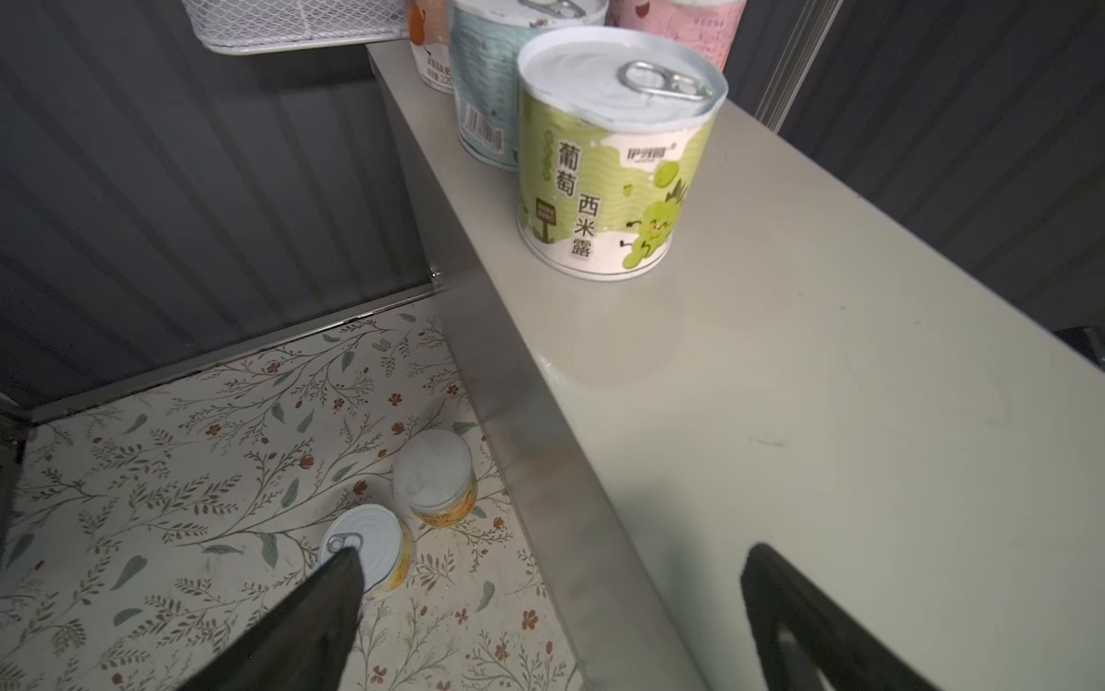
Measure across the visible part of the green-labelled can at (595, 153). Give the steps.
Real span ≈ 6.7 cm
Endpoints: (519, 153), (702, 153)
Apparent span = 702 - 519 = 183 px
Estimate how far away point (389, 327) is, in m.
0.58
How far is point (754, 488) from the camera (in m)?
0.13
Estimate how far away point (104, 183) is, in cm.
37.5
